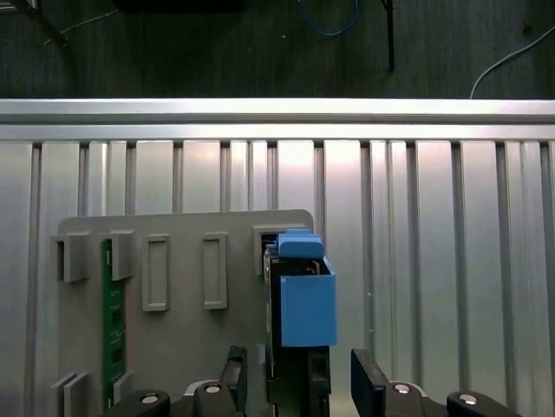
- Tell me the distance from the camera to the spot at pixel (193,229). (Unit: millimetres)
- about 272 mm
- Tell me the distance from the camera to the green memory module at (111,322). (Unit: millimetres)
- about 249 mm
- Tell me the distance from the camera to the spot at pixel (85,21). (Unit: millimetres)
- about 1130 mm
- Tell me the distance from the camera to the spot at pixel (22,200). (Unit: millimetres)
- about 277 mm
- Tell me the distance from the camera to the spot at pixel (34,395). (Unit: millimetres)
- about 271 mm
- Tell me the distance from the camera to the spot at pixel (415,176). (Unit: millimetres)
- about 291 mm
